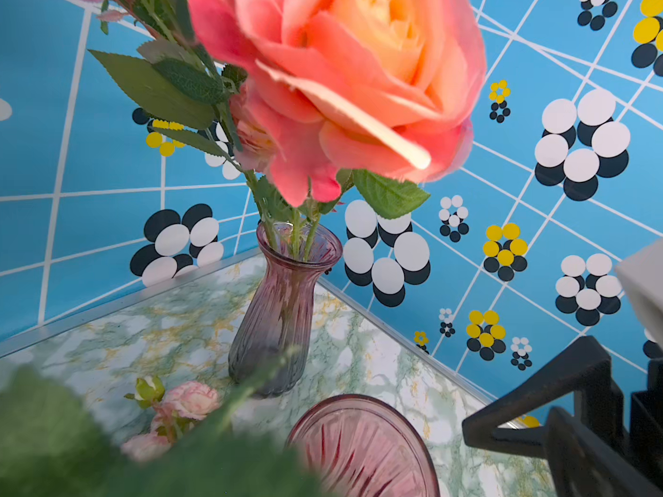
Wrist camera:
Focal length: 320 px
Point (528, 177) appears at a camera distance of 481 mm.
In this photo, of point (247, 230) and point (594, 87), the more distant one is point (247, 230).
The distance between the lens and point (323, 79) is 78 mm.
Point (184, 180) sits 551 mm from the camera.
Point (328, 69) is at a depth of 76 mm.
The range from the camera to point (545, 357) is 530 mm.
